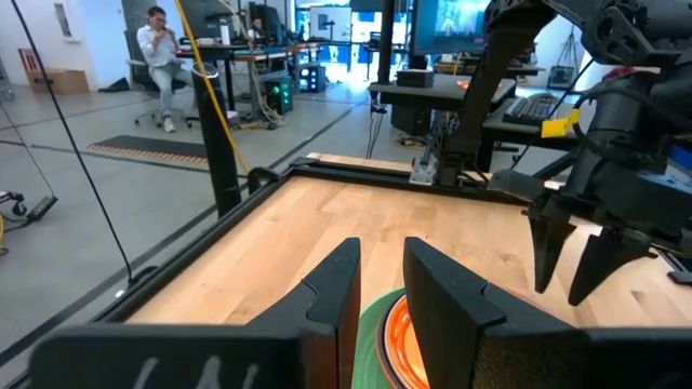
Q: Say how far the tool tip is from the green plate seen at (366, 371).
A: 259 millimetres
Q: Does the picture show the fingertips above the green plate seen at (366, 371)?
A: yes
